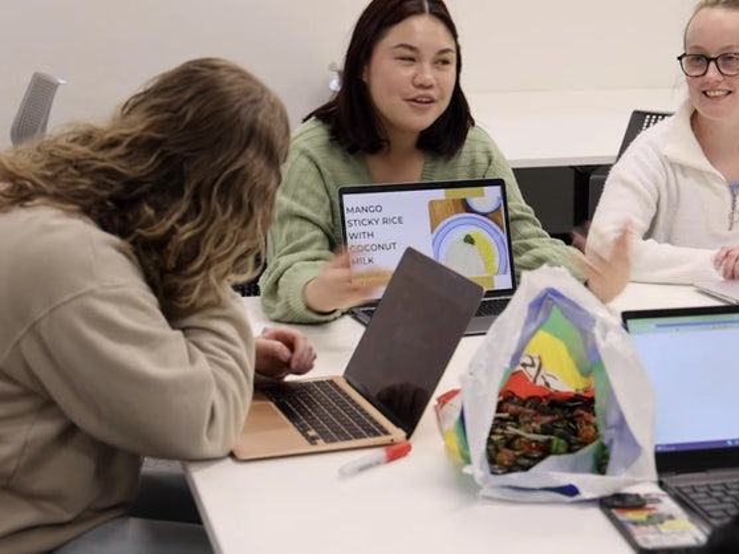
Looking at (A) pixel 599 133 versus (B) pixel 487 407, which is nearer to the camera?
(B) pixel 487 407

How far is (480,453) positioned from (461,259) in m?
0.87

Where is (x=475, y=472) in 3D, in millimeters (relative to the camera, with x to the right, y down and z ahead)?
(121, 224, 1387)

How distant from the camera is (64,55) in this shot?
5.14 meters

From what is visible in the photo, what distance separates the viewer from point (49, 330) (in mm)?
1435

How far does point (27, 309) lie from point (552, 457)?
641mm

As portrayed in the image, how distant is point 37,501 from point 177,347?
271 millimetres

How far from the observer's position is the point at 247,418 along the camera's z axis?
1711 millimetres

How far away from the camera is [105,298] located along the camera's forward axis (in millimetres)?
1436

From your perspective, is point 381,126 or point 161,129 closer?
point 161,129

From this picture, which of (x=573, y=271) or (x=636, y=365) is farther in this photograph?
(x=573, y=271)

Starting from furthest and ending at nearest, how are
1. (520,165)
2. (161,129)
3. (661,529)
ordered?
(520,165) > (161,129) > (661,529)

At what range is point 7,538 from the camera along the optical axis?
4.98 ft

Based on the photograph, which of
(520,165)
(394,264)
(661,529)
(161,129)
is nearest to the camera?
(661,529)

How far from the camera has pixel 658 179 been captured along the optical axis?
2588 mm

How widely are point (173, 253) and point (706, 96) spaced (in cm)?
143

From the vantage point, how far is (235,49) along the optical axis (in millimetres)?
5303

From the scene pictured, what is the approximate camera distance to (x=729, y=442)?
1453mm

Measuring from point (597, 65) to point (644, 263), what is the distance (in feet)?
11.4

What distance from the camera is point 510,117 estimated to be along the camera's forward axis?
4.80m

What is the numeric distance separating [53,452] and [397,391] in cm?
47

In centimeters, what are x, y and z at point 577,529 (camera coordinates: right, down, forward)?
(23, 28, 132)

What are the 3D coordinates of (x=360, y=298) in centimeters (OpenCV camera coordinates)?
(-2, 4, 207)
